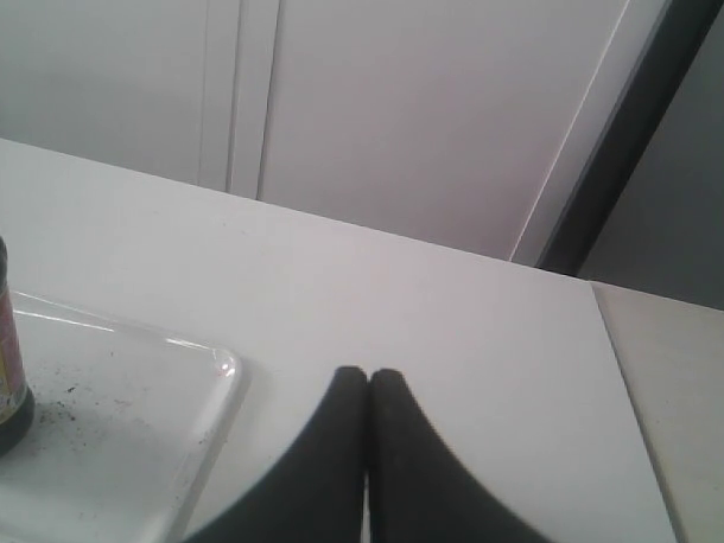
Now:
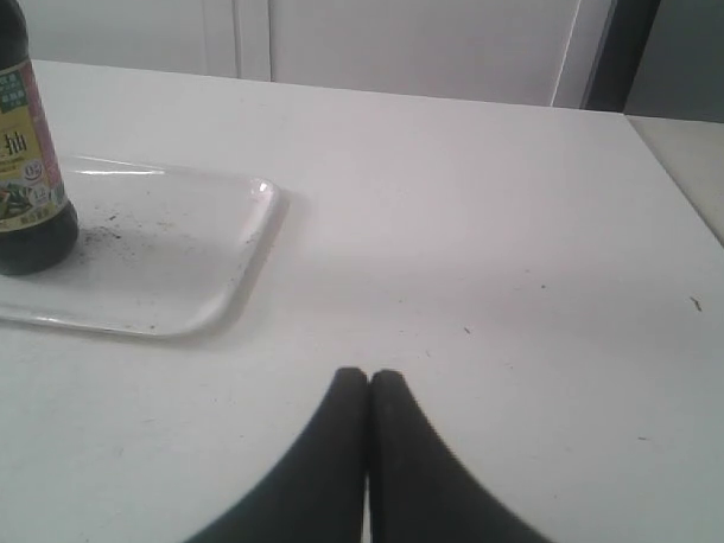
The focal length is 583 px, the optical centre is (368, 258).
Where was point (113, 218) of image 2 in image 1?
[71, 390]
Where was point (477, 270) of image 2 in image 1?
hidden
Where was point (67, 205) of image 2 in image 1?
[25, 400]
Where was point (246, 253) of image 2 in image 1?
[197, 455]
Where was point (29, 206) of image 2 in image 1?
out of view
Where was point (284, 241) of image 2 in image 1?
[238, 435]
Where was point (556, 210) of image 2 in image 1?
[508, 414]
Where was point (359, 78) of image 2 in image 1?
[349, 160]
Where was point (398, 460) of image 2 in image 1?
on the gripper
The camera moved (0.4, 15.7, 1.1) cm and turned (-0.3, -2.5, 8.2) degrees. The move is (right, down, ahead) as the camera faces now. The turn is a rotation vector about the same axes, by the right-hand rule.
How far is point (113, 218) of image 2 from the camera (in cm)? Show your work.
In image 1: (71, 390)
Lens distortion: small
Corrected for the turn = (71, 390) rotated by (0.3, 2.5, -8.2) degrees = (124, 423)
Shift in y = 423 − 218 = 205 px
Pixels from centre = 423 − 258 = 165 px
Depth = (focal length × move down − pixels from centre × move ahead) ÷ shift = (583 × 15.7 − 165 × 1.1) ÷ 205 = (9153.1 − 181.5) ÷ 205 = 8971.6 ÷ 205 = 43.8 cm
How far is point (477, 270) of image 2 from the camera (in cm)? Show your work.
In image 1: hidden, so can't triangulate
Depth ≈ 42.5 cm
